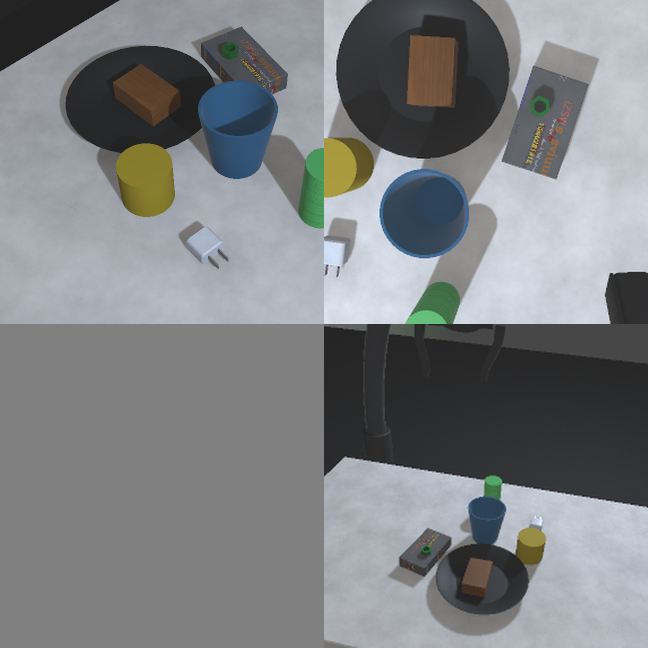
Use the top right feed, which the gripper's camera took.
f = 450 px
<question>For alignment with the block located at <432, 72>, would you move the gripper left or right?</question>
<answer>I'm going with left.</answer>
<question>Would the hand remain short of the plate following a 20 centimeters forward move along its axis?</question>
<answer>yes</answer>
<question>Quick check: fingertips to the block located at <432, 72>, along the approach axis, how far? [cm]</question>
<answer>33.3 centimeters along the approach axis.</answer>
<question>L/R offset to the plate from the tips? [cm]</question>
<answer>11.6 centimeters to the left, more or less.</answer>
